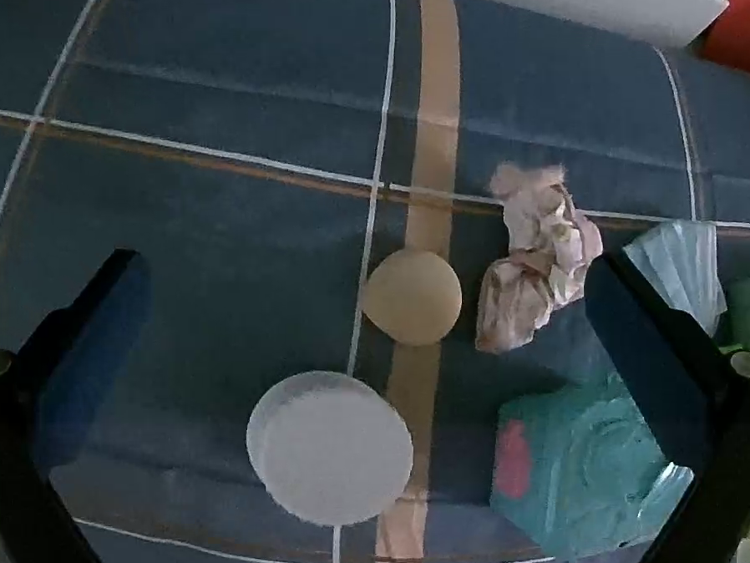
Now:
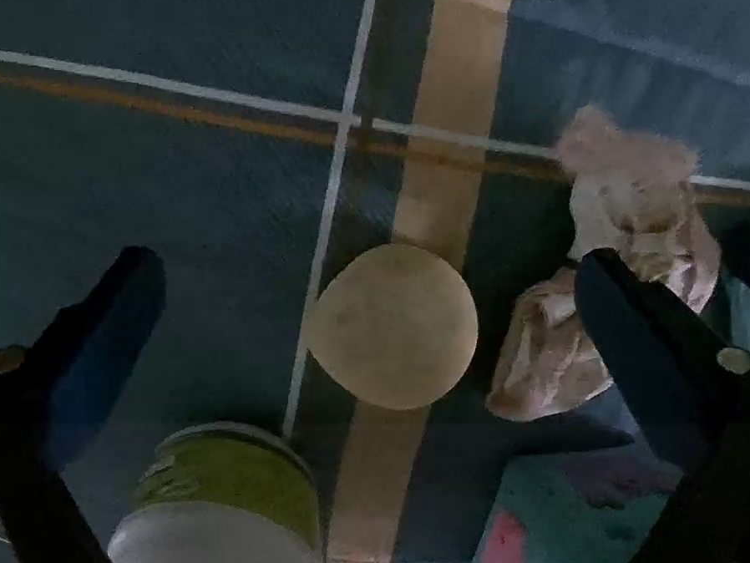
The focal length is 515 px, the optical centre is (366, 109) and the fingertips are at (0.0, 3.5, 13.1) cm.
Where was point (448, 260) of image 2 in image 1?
[440, 256]
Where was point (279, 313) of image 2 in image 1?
[343, 291]
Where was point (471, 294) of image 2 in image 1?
[454, 271]
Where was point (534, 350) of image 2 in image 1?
[495, 299]
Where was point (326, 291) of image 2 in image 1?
[371, 277]
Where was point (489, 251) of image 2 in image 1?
[462, 252]
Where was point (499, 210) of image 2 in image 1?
[464, 230]
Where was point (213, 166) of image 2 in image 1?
[302, 209]
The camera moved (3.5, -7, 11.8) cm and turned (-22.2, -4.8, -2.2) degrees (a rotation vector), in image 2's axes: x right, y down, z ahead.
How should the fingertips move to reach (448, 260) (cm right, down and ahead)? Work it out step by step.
Same point in image 1: (440, 256)
Lens distortion: small
Corrected for the turn = (440, 256) rotated by (22.2, 4.8, 2.2) degrees = (480, 57)
Shift in y = 57 − 260 = -203 px
Pixels from centre = 57 − 109 = -52 px
Depth = (focal length × move down − pixels from centre × move ahead) ÷ shift = (515 × (-7) − (-52) × 11.8) ÷ (-203) = (-3605 − (-613.6)) ÷ (-203) = -2991.4 ÷ (-203) = 14.7 cm
Right of the camera ≈ 2.4 cm
Down from the camera ≈ 4.5 cm
Offset = (right, down, depth) − fingertips = (2.4, 4.5, 14.7) − (0.0, 3.5, 13.1) = (2.4, 1.0, 1.6) cm
Would closing now pinch that exact spot? maybe
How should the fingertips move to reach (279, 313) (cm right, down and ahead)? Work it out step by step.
Same point in image 1: (343, 291)
Lens distortion: small
Corrected for the turn = (343, 291) rotated by (22.2, 4.8, 2.2) degrees = (384, 84)
Shift in y = 84 − 313 = -229 px
Pixels from centre = 84 − 109 = -25 px
Depth = (focal length × move down − pixels from centre × move ahead) ÷ shift = (515 × (-7) − (-25) × 11.8) ÷ (-229) = (-3605 − (-295)) ÷ (-229) = -3310 ÷ (-229) = 14.5 cm
Right of the camera ≈ -2.6 cm
Down from the camera ≈ 6.1 cm
Offset = (right, down, depth) − fingertips = (-2.6, 6.1, 14.5) − (0.0, 3.5, 13.1) = (-2.6, 2.6, 1.4) cm
Would closing now pinch that exact spot? no
